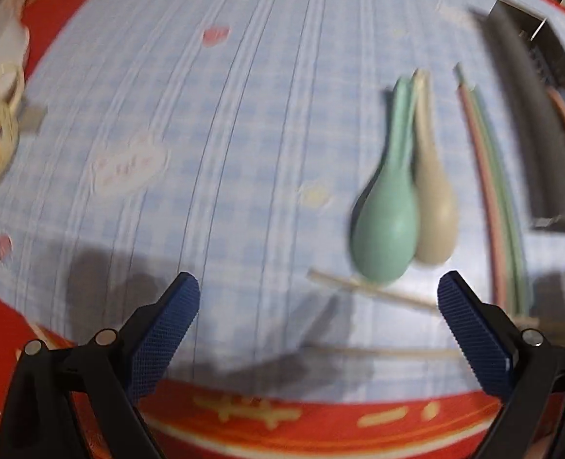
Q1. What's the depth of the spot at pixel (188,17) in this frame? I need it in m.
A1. Around 0.230 meters.

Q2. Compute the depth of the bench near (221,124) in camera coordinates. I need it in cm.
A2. The camera is 19.9 centimeters from the bench near (221,124).

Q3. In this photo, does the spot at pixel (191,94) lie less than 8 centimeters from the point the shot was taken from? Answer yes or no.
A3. No.

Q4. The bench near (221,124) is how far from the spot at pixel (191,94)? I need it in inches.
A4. The distance is about 1.6 inches.

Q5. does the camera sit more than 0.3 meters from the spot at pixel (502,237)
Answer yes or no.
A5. No.

